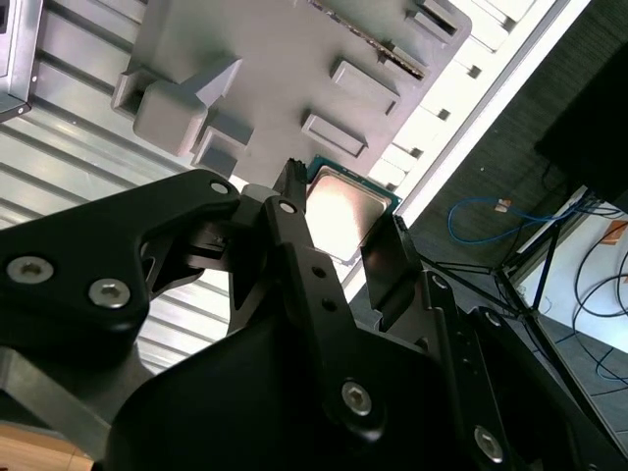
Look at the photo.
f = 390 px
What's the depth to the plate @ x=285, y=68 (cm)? 31 cm or so.
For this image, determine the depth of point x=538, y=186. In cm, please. Somewhere near 128 cm.
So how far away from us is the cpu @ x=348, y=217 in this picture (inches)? Close to 6 in.
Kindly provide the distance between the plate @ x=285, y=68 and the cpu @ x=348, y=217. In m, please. That's roughly 0.20 m.
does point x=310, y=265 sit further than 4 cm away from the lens yes
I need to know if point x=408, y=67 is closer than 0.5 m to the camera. yes
